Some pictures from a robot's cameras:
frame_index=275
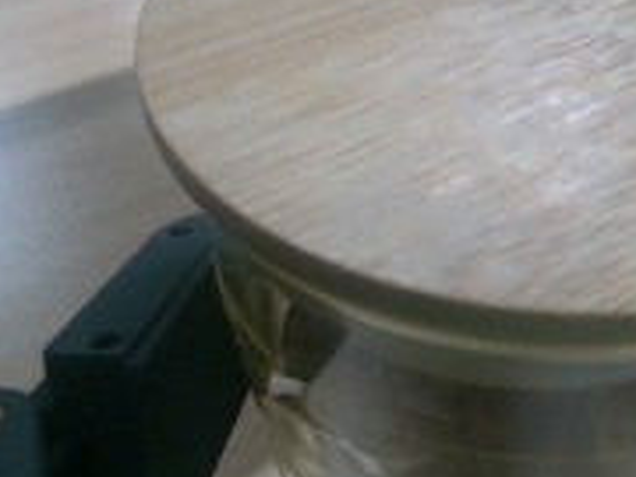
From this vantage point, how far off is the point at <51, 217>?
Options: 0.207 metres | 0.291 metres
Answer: 0.291 metres
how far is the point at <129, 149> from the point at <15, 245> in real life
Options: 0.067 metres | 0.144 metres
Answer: 0.067 metres
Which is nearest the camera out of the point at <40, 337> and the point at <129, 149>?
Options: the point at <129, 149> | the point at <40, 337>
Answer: the point at <40, 337>
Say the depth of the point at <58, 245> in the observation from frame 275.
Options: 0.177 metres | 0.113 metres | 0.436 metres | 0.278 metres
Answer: 0.278 metres
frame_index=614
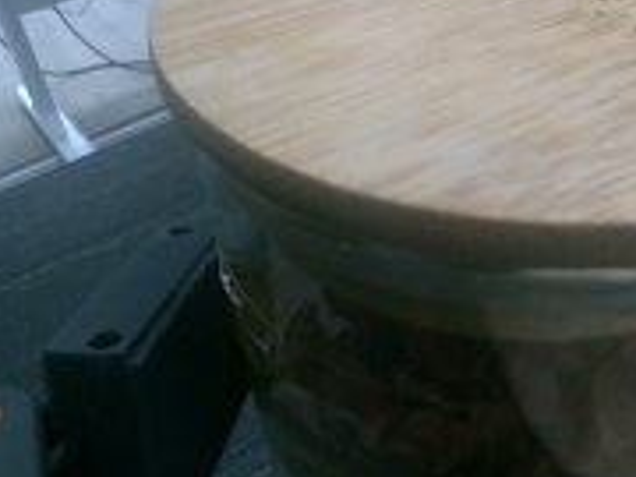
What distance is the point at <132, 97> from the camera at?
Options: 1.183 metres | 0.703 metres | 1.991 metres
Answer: 1.991 metres
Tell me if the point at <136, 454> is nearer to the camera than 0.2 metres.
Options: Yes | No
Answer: Yes
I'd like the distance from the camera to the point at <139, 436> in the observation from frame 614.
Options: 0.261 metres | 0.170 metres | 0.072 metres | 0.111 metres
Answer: 0.072 metres
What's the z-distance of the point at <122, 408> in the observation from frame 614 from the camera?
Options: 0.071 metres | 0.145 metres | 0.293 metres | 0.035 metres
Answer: 0.071 metres
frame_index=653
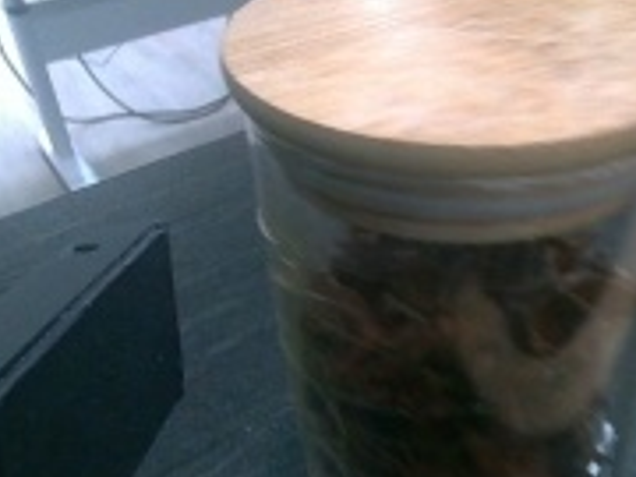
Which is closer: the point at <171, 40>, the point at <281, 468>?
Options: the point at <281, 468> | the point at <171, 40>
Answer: the point at <281, 468>
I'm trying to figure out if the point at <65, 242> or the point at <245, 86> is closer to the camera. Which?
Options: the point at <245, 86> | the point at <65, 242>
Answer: the point at <245, 86>
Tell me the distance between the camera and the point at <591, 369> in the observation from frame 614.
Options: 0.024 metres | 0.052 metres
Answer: 0.052 metres
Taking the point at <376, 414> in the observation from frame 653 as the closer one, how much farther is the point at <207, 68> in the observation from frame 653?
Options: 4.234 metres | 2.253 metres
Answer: 2.253 metres
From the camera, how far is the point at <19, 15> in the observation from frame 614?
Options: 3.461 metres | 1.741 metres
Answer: 1.741 metres
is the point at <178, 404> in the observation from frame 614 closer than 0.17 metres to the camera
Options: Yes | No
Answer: Yes
